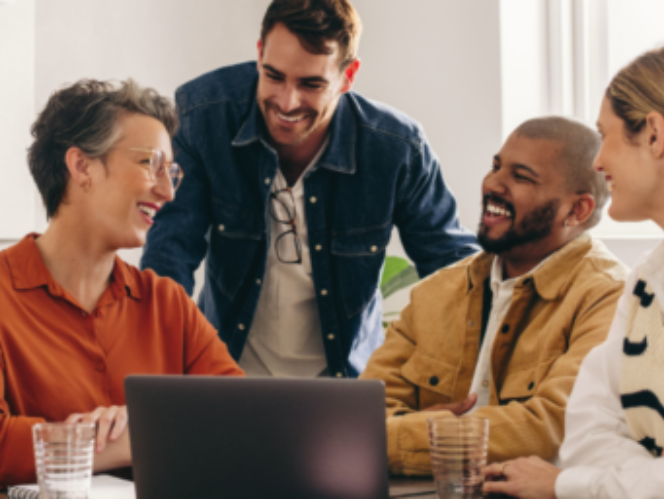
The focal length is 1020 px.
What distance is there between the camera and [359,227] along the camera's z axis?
2476 mm

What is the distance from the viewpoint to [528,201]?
200cm

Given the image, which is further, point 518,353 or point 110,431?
point 518,353

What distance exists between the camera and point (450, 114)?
364 centimetres

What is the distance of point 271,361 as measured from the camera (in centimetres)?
252

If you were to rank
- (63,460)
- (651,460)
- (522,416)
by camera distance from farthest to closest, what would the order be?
(522,416) > (651,460) > (63,460)

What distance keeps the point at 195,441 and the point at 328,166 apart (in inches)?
54.1

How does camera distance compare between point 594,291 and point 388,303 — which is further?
point 388,303

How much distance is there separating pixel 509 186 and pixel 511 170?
0.03 meters

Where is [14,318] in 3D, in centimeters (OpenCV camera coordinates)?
(-53, 12, 167)

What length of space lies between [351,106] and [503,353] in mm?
812

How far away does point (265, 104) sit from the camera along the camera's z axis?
7.43 ft

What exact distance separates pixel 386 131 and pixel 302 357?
1.92ft

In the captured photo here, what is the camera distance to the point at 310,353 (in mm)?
2525

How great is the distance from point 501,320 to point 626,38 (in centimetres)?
193

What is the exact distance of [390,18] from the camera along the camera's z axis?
3.89 meters

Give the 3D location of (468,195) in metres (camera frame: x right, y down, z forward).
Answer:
(0.46, -0.18, 3.58)

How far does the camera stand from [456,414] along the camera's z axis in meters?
1.83

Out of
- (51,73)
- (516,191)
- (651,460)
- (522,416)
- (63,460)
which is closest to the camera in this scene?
(63,460)

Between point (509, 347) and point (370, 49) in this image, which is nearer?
point (509, 347)

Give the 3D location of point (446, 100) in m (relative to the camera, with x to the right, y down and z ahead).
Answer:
(0.40, -0.52, 3.66)

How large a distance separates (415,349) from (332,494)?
0.99 meters

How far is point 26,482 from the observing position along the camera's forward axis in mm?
1493
